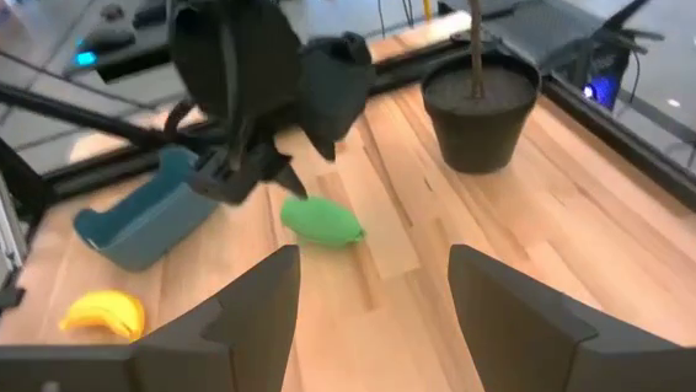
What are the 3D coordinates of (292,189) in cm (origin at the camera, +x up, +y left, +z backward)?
(0.5, 4.9, -35.0)

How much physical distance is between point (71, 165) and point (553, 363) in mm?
730

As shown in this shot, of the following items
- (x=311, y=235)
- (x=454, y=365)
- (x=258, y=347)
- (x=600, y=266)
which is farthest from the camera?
(x=311, y=235)

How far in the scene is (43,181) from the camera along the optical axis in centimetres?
57.5

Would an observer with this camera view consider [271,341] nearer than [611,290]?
Yes

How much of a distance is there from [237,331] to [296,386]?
30.8 cm

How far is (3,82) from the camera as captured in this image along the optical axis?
47.5 cm

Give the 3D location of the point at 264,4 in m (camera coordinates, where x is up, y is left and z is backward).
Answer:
(0.088, 0.038, -0.181)

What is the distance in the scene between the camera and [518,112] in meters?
0.38

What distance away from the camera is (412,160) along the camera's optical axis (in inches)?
19.58

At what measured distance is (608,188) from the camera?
408 millimetres

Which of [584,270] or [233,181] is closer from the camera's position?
[233,181]

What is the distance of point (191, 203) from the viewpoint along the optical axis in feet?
1.52

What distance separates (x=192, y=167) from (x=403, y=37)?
55.5 cm

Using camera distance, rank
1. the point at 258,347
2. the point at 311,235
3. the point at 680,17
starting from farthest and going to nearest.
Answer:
the point at 680,17 → the point at 311,235 → the point at 258,347

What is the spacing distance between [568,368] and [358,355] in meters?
0.30

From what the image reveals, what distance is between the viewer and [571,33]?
919 millimetres

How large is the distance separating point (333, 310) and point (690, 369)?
1.145ft

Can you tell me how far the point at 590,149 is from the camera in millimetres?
449

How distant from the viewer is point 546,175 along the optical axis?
43.8 centimetres

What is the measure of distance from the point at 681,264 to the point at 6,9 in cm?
557.7

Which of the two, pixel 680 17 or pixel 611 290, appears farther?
pixel 680 17

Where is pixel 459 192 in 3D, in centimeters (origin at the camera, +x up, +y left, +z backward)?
(0.4, -12.3, -44.5)
